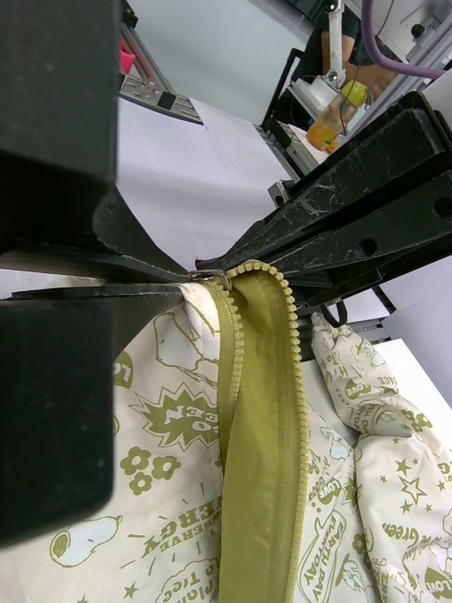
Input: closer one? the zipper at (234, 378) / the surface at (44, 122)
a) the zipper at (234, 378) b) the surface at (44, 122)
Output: b
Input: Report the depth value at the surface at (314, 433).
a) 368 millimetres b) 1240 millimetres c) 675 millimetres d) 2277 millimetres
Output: a
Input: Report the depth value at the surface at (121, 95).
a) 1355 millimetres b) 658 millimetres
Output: b
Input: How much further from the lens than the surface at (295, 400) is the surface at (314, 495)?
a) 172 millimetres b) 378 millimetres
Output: a
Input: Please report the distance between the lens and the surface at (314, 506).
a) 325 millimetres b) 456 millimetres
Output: a
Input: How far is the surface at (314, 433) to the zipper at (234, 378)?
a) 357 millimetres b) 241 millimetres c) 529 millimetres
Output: b
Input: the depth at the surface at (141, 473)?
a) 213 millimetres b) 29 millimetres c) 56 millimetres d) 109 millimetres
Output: a
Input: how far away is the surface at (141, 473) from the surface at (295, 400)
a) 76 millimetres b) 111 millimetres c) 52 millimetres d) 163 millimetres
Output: b
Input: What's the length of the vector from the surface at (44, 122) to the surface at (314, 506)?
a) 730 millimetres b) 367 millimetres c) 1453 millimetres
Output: b
